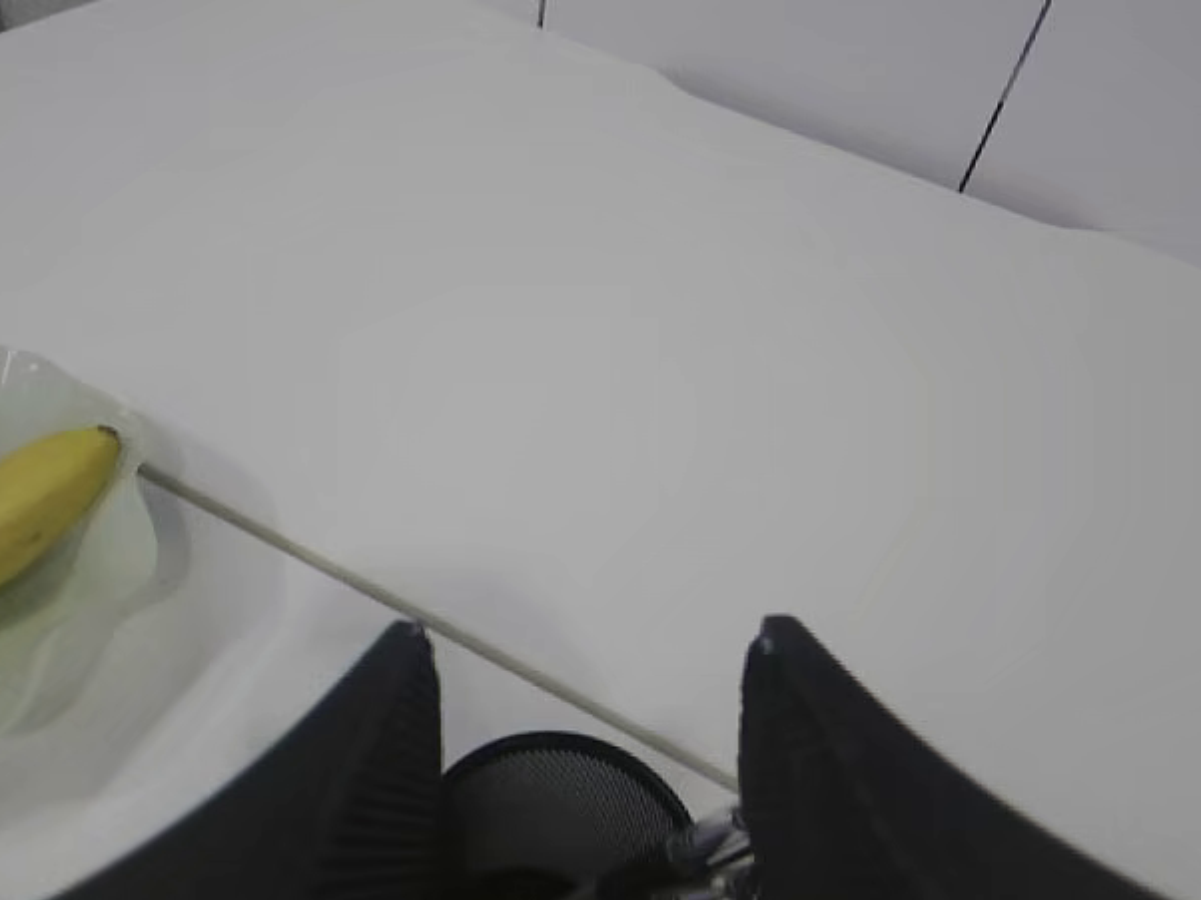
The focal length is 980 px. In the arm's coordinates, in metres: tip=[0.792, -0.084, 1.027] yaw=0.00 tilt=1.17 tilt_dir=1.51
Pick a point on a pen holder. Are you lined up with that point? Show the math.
Pen holder: pixel (555, 801)
Where the gripper would land, going straight down: below the image
Offset right in the image ≈ 0.021 m
Offset up in the image ≈ 0.063 m
Image right, in the arm's axes = (cos(yaw), sin(yaw)) = (cos(0.00), sin(0.00)) = (1.000, 0.000)
Image up, in the arm's axes = (-sin(yaw), cos(yaw)) = (0.000, 1.000)
Move = offset right * image right + offset up * image up = 0.021 * (1.000, 0.000) + 0.063 * (0.000, 1.000) = (0.021, 0.063) m
New position = tip + move = (0.792, -0.084) + (0.021, 0.063) = (0.813, -0.021) m
Length of the move = sqrt(0.021^2 + 0.063^2) = 0.066 m
Lined up (within 0.02 m)? 0.066 >= 0.02, so no
